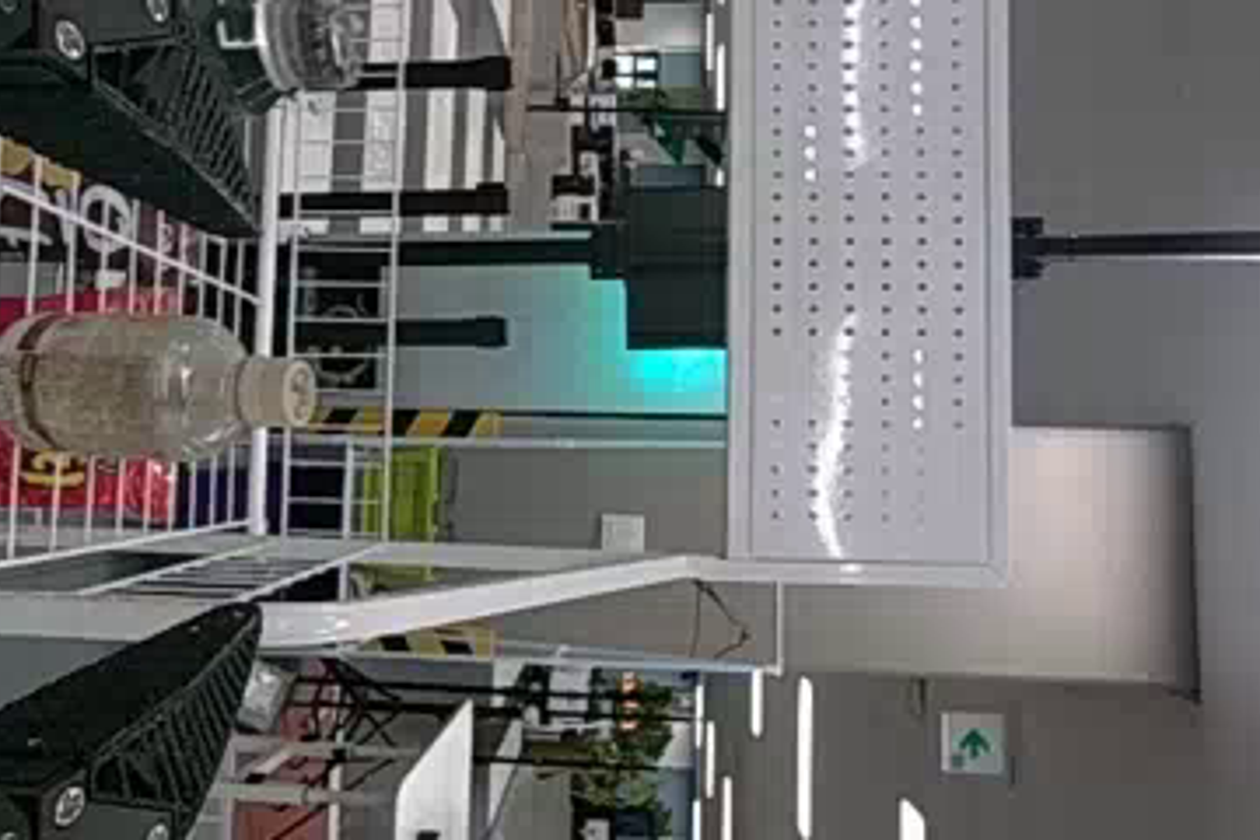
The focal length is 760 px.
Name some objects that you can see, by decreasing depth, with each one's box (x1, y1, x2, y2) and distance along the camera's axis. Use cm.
- green exit sign: [942, 710, 1008, 777], 275.2 cm
- green plastic crate: [360, 448, 444, 592], 188.0 cm
- white perforated metal panel: [732, 0, 1012, 584], 53.1 cm
- clear plastic bottle: [206, 0, 364, 116], 33.7 cm

